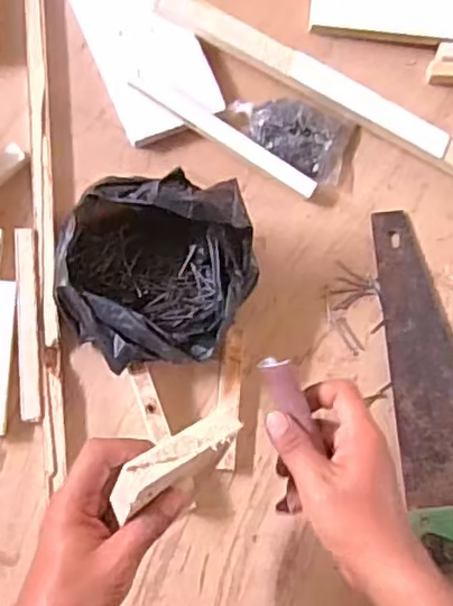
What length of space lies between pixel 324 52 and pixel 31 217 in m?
0.35

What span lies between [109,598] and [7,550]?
209mm

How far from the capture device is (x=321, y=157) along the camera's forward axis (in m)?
0.70

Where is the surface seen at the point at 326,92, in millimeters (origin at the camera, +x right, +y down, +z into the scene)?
(102, -213, 708)

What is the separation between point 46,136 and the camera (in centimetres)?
67.2

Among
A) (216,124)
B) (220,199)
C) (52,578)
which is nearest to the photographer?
(52,578)

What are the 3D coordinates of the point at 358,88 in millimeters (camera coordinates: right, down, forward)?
(133, -215, 703)

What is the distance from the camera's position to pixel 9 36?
680 mm

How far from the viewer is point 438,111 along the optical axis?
741 millimetres

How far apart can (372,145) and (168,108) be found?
216 mm

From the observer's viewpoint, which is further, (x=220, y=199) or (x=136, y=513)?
(x=220, y=199)

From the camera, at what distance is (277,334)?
26.88 inches

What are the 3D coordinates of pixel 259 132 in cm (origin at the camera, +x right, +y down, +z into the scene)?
(3.3, -16.7, 68.8)

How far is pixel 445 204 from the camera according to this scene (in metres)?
0.73

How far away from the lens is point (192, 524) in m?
0.63

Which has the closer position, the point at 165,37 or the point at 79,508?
the point at 79,508

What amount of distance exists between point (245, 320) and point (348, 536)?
28.5cm

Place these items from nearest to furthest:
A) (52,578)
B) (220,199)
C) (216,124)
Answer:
1. (52,578)
2. (220,199)
3. (216,124)

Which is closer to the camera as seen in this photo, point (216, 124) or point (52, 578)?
point (52, 578)

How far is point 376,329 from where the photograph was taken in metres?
0.69

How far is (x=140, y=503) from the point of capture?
0.44m

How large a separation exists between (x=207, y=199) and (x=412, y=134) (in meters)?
0.25

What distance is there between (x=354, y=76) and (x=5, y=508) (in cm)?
55.5
